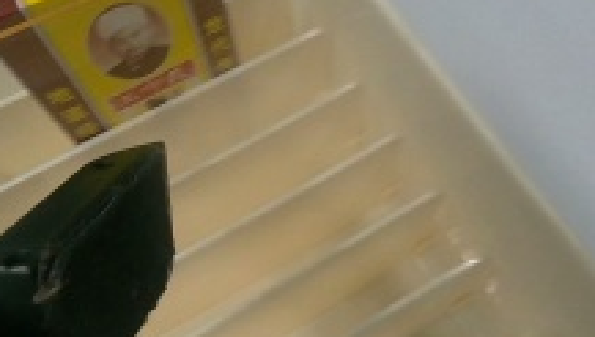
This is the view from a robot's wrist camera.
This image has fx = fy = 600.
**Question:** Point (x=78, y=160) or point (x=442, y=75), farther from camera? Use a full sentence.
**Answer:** Looking at point (x=78, y=160) and point (x=442, y=75), the one further back is point (x=78, y=160).

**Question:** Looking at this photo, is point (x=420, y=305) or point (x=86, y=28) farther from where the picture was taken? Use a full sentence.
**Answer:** For point (x=420, y=305) versus point (x=86, y=28), the deeper object is point (x=420, y=305).

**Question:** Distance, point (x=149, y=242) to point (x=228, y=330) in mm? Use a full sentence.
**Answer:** The distance from point (x=149, y=242) to point (x=228, y=330) is 120 mm.

